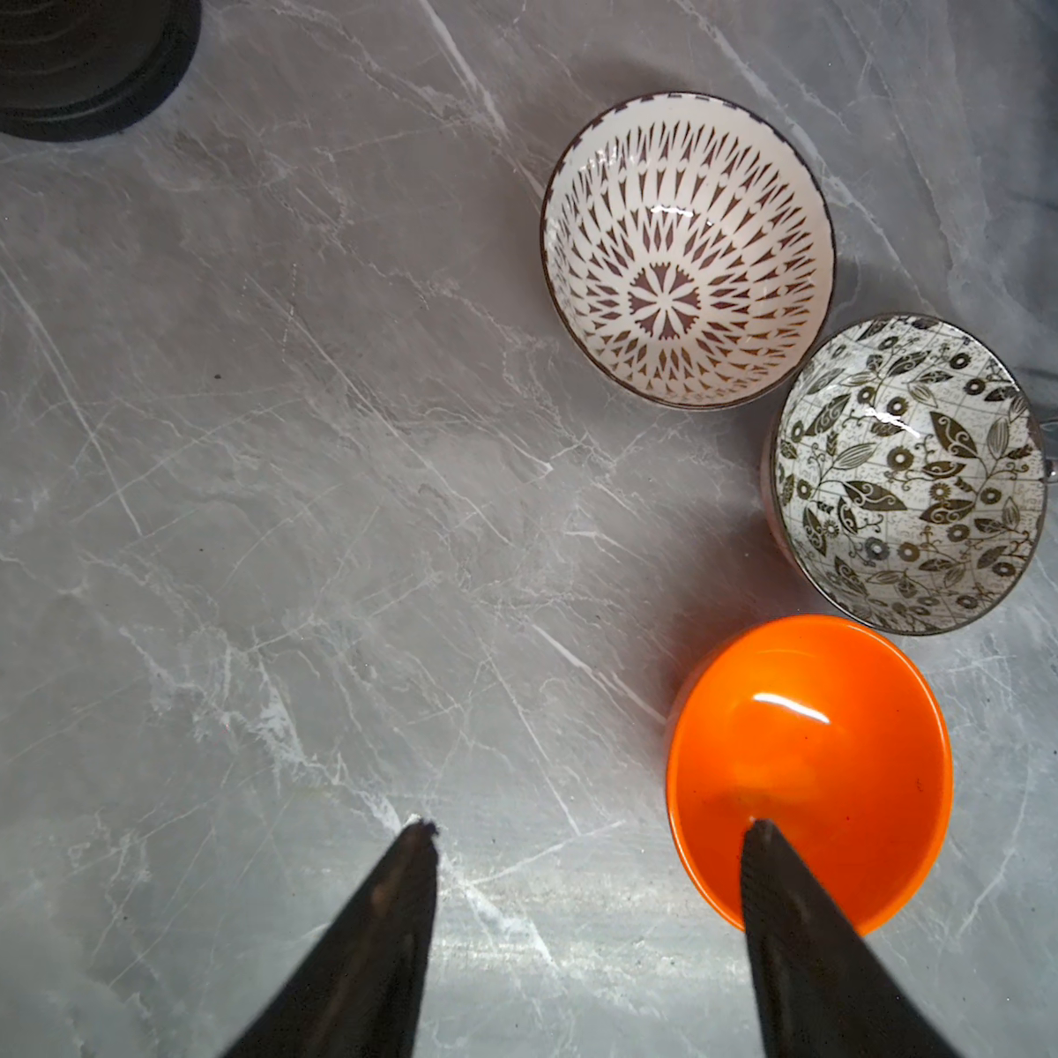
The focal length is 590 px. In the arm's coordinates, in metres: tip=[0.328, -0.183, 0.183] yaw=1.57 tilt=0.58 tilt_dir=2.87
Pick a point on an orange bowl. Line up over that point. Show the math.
Orange bowl: at (821, 751)
Spot straight below the gripper: (526, 680)
Gap right in the image ≈ 0.123 m
Gap up in the image ≈ -0.028 m
Image right, in the arm's axes = (cos(yaw), sin(yaw)) = (cos(1.57), sin(1.57)) = (0.001, 1.000)
Image up, in the arm's axes = (-sin(yaw), cos(yaw)) = (-1.000, 0.001)
Move = gap right × image right + gap up × image up = 0.123 × (0.001, 1.000) + (-0.028) × (-1.000, 0.001) = (0.028, 0.123) m
Target = tip + move = (0.328, -0.183) + (0.028, 0.123) = (0.356, -0.060) m
Distance to move = √(0.028² + 0.123²) = 0.126 m
Lined up to begin with (within 0.02 m)? 0.126 ≥ 0.02, so no
